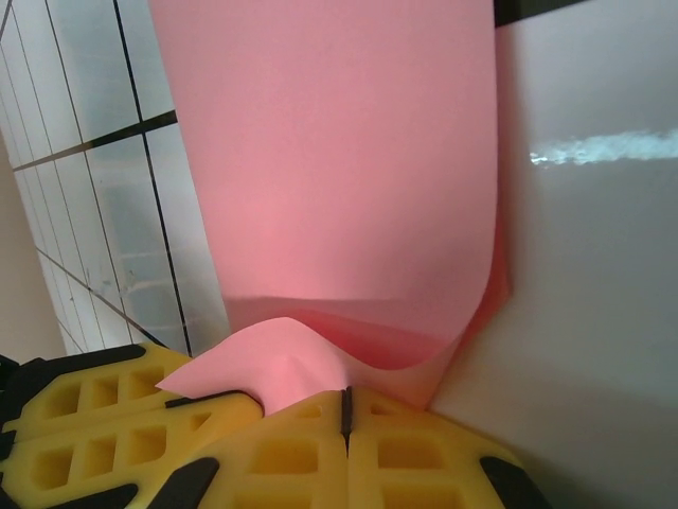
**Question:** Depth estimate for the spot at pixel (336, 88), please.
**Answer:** 0.075 meters or so.

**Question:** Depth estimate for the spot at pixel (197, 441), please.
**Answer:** 0.111 meters or so.

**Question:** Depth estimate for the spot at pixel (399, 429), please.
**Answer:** 0.071 meters or so.

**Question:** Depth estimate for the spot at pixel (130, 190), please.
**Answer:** 0.181 meters or so.

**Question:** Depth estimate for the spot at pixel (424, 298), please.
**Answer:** 0.072 meters or so.

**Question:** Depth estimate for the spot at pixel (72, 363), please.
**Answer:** 0.133 meters or so.

